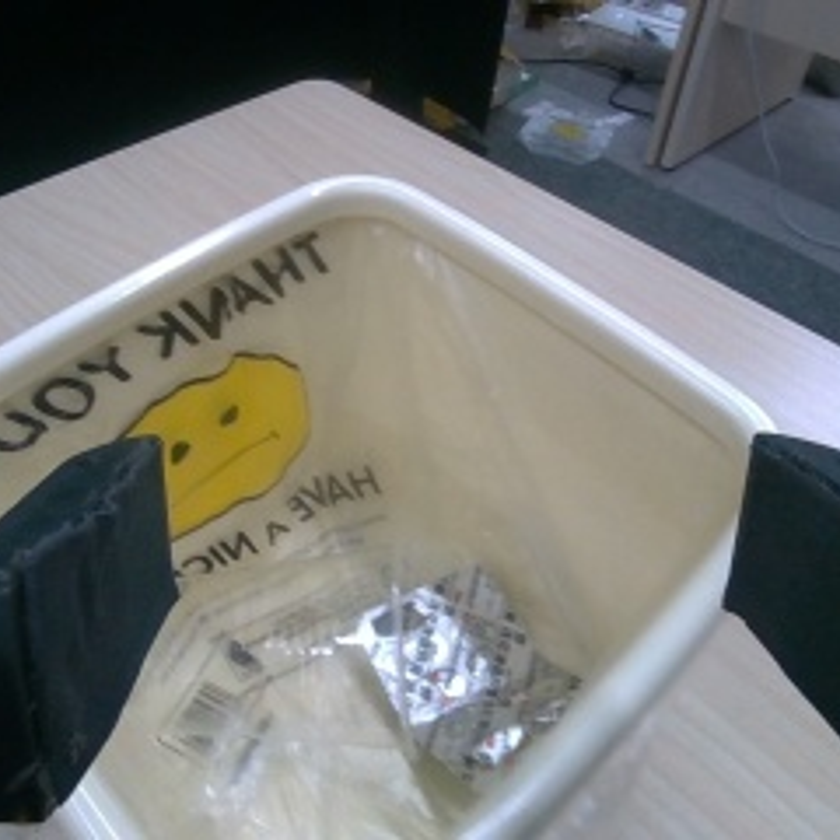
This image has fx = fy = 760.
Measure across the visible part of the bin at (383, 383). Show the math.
Actual size ≈ 16.3 cm
Edges: (46, 320), (694, 644)
Size in the image = sqrt((694 - 46)^2 + (644 - 320)^2) = 724 px
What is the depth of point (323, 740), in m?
0.261
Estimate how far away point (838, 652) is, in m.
0.078
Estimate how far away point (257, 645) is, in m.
0.283
